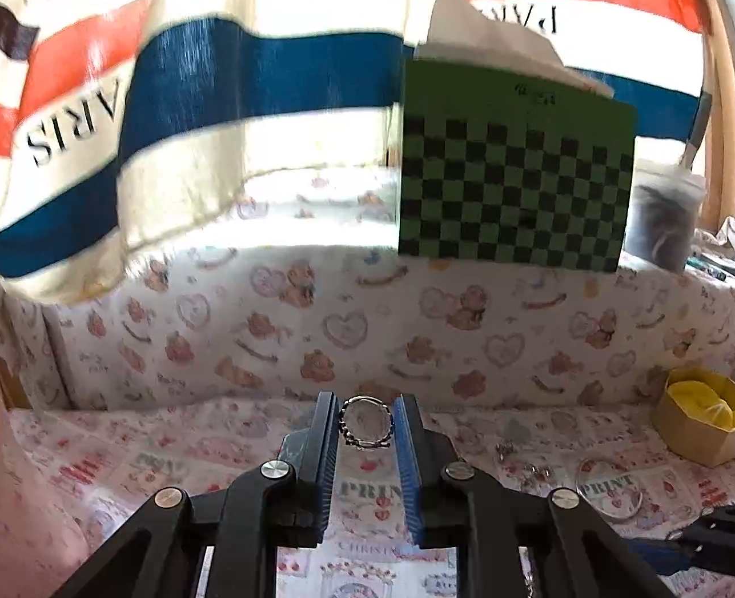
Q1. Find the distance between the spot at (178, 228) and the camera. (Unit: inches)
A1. 5.7 in

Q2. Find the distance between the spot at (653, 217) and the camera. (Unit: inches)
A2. 9.8 in

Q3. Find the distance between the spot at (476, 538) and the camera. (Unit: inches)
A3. 2.1 in

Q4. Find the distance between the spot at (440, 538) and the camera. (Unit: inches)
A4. 2.5 in

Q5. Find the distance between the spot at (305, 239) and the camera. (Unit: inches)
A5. 10.3 in

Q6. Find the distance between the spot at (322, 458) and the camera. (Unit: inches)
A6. 3.4 in

